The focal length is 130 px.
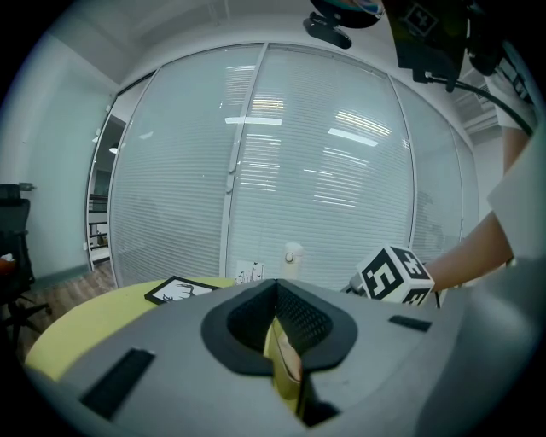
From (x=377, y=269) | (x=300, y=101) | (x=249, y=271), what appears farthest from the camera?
(x=300, y=101)

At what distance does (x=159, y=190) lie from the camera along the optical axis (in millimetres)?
590

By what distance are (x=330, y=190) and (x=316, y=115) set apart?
42.3 centimetres

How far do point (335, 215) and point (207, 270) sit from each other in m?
0.71

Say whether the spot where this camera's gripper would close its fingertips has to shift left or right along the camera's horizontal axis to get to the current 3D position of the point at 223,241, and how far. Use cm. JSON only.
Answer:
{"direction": "left", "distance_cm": 25.1}

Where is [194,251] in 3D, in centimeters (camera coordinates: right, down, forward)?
(-41.5, 17.7, 60.7)

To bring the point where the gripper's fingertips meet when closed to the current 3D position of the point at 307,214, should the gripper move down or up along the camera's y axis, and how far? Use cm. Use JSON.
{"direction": "up", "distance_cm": 6.9}

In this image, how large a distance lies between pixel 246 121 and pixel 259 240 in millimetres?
617

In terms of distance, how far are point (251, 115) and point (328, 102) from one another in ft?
1.47

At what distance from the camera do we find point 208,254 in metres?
0.61

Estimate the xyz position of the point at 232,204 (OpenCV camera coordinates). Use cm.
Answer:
(-19.7, -6.5, 59.7)

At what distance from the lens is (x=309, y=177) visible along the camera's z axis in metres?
0.59

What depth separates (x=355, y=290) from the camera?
14.5 centimetres

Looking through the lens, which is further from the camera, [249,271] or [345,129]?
[345,129]

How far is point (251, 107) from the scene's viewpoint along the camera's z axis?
56.6 cm

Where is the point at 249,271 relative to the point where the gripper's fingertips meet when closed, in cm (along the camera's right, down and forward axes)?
(-8.4, 11.8, 27.6)

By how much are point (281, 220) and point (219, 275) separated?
0.42 metres

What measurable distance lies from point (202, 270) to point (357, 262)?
829 millimetres

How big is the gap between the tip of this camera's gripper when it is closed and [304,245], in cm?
52.0

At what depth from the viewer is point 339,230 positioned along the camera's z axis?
596mm

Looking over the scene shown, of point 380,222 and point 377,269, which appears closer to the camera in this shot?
point 377,269

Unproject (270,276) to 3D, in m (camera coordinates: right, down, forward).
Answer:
(-0.013, 0.294, 0.614)

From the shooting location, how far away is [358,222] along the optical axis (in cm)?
59.2

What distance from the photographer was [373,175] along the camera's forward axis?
22.77 inches

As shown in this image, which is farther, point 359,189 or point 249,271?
point 359,189

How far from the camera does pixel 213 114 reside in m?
0.57

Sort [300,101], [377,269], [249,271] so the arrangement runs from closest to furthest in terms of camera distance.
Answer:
[377,269] → [249,271] → [300,101]
